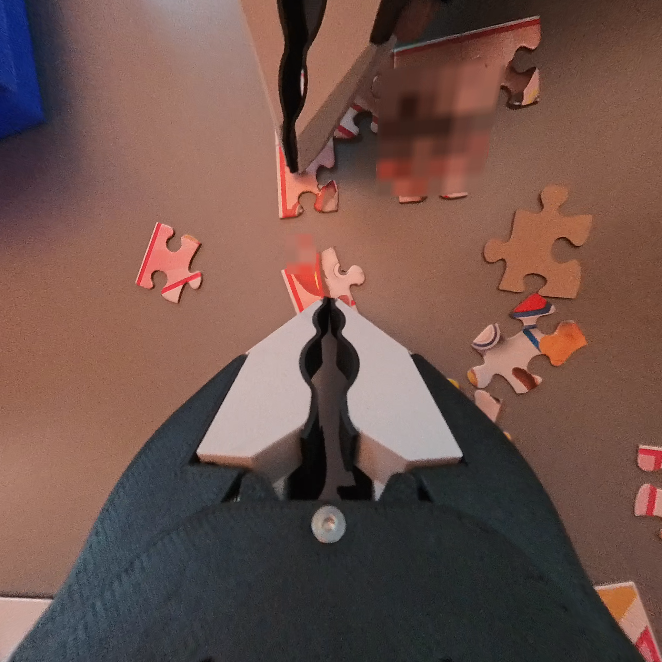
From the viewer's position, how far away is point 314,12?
0.119 metres

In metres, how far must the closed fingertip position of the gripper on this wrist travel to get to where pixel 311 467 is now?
0.094

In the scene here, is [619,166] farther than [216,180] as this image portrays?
No

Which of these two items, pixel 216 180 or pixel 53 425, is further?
pixel 53 425

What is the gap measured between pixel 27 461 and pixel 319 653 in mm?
275

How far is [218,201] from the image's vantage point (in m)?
0.165

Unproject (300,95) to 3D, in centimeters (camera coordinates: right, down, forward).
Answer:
(-1.4, -10.8, 12.7)

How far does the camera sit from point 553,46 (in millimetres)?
130

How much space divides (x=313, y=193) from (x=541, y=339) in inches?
5.45

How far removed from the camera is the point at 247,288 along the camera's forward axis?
16.3 centimetres

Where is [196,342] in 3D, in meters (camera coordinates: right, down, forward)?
(-0.083, 0.007, 0.171)

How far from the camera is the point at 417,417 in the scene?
0.241ft

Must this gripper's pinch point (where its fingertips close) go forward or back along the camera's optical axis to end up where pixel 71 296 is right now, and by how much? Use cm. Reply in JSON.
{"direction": "forward", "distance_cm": 3.5}

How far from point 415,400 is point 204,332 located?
137 mm

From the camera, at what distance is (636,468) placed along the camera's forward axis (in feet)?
0.423

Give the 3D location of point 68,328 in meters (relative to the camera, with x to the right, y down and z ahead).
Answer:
(-0.178, -0.002, 0.188)

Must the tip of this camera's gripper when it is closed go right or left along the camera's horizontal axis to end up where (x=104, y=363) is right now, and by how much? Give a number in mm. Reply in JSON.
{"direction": "left", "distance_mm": 150}

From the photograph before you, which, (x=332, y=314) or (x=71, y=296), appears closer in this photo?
(x=332, y=314)

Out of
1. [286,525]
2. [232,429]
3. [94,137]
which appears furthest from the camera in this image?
[94,137]

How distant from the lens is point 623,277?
12.8 centimetres

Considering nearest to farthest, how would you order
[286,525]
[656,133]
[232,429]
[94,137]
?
[286,525] < [232,429] < [656,133] < [94,137]

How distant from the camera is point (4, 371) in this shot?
200 millimetres

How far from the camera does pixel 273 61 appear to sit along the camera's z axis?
11.1 centimetres

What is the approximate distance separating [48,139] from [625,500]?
0.390m

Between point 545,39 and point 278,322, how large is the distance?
0.616 feet

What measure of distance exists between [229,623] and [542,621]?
1.73 inches

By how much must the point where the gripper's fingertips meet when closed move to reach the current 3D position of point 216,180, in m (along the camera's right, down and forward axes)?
(-0.068, -0.074, 0.013)
